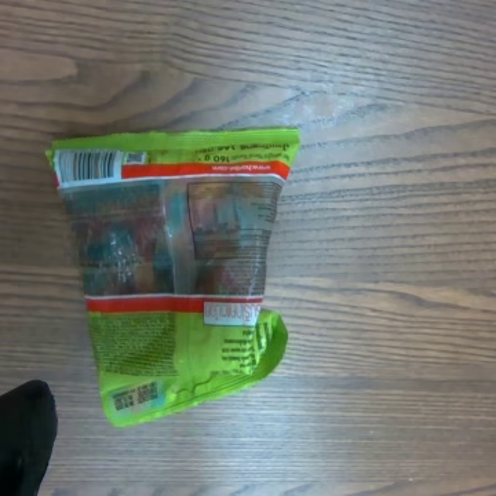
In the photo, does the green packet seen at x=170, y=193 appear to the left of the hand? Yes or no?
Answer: yes
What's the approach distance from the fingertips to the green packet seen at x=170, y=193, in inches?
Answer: 6.4
